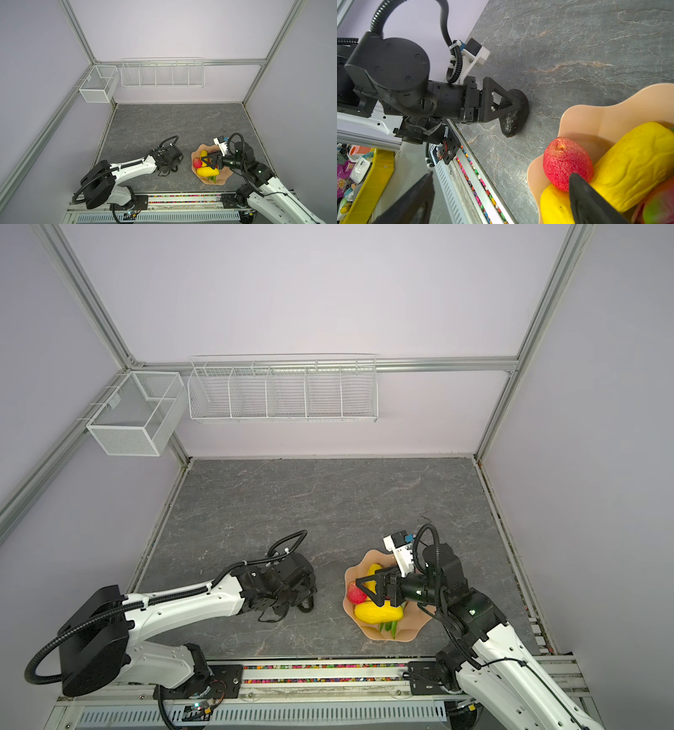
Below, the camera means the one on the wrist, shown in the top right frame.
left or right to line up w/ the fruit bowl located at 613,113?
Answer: right
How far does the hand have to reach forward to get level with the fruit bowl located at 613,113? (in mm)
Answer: 102 millimetres
